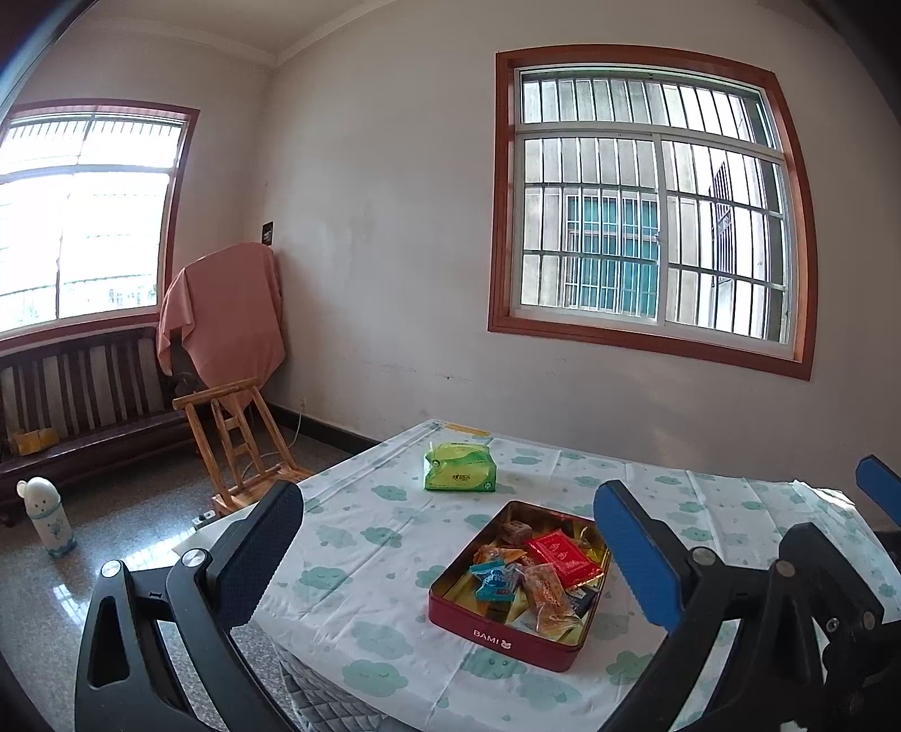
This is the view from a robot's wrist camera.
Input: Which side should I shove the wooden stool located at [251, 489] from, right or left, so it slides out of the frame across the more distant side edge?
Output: Left.
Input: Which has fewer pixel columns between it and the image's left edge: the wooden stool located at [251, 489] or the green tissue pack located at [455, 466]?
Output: The wooden stool.
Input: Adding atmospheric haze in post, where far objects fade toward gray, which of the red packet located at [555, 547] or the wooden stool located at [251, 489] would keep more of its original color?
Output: The red packet.
